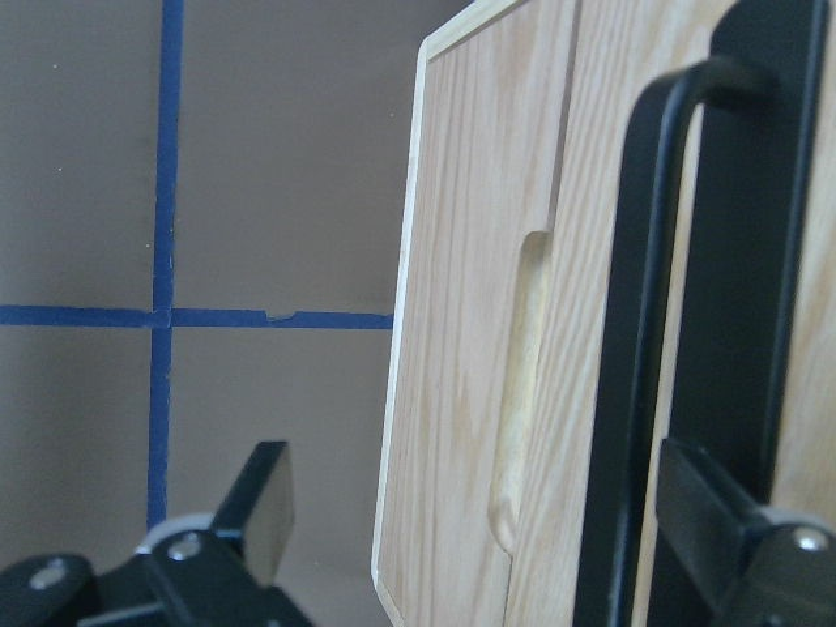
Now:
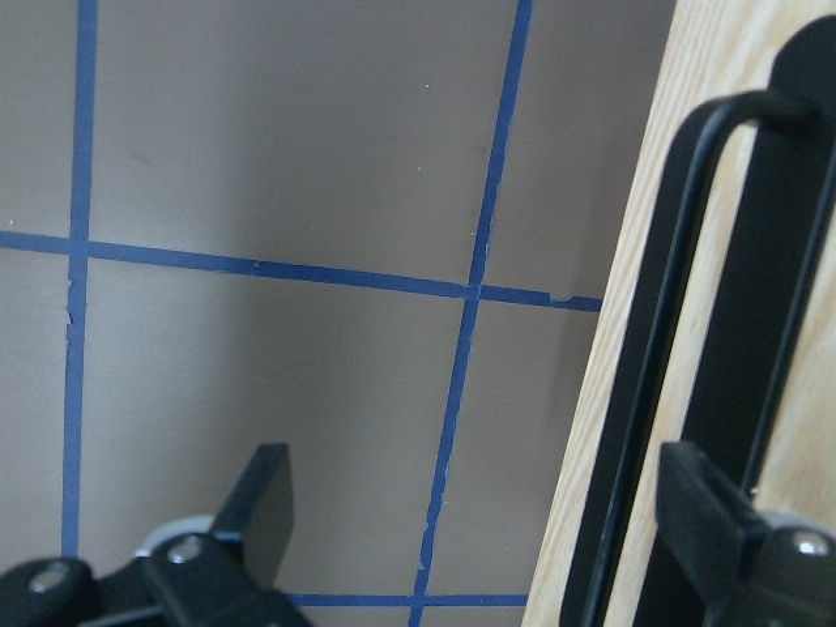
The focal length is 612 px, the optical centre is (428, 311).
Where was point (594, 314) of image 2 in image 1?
[327, 331]
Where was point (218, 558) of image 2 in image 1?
on the gripper
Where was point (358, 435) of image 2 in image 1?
[27, 519]
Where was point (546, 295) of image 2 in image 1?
[261, 314]
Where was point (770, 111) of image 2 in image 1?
moved
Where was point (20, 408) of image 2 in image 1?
out of view
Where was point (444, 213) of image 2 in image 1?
[105, 223]
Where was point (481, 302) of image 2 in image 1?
[175, 329]
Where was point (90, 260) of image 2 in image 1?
out of view
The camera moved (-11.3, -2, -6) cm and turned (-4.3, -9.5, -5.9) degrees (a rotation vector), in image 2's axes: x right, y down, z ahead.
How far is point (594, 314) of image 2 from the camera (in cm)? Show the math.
In image 1: (327, 331)
Lens distortion: small
Corrected for the turn = (327, 331) rotated by (4.3, 9.5, 5.9) degrees = (430, 280)
Disparity in x = 430 - 594 = -164 px
Pixels from centre = 430 - 428 = 2 px
Depth = (focal length * move right - pixels from centre * move ahead) / disparity = (612 * (-11.3) - 2 * (-6)) / (-164) = (-6915.6 - (-12)) / (-164) = -6903.6 / (-164) = 42.1 cm
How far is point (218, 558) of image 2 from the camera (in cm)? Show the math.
In image 1: it moves with the camera, so can't triangulate
Depth ~ 9.7 cm
